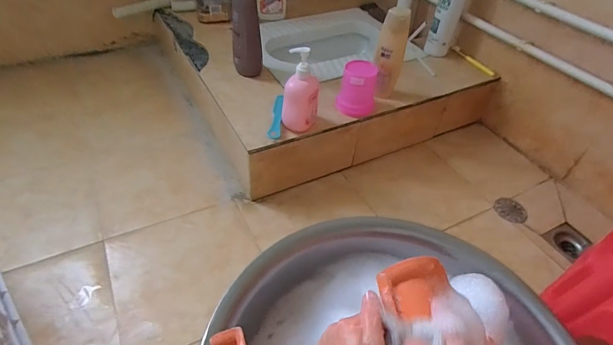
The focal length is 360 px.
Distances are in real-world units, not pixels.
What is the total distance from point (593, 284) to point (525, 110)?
57.8 centimetres

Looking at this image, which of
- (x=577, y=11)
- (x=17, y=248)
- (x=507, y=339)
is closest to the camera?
(x=507, y=339)

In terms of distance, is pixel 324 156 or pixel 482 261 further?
pixel 324 156

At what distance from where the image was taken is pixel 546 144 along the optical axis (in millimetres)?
1029

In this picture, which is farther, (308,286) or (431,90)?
(431,90)

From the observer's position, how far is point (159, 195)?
2.901 ft

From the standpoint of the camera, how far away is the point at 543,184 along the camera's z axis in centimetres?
100.2

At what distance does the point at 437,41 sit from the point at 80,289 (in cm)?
115.0

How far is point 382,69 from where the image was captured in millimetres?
905

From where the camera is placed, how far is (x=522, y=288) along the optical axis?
59.3 centimetres

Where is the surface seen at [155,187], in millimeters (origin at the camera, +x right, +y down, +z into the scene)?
(-385, 40, 902)

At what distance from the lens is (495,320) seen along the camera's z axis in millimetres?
472

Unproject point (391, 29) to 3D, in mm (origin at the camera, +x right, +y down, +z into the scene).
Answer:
(196, -330, 842)

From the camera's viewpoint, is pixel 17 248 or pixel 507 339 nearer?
pixel 507 339

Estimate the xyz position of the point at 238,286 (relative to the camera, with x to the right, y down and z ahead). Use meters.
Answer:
(-0.107, 0.179, 0.547)

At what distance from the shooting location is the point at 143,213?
2.730 ft

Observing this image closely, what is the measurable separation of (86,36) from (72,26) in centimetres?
4.8

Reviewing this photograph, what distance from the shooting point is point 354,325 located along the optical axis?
1.081 ft

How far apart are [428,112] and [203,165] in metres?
0.647

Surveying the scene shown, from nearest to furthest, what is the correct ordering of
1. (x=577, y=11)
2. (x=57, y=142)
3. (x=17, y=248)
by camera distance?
(x=17, y=248) → (x=577, y=11) → (x=57, y=142)

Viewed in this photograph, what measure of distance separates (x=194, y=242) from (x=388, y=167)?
566 millimetres

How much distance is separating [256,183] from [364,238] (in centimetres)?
30.8

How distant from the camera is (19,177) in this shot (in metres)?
0.895
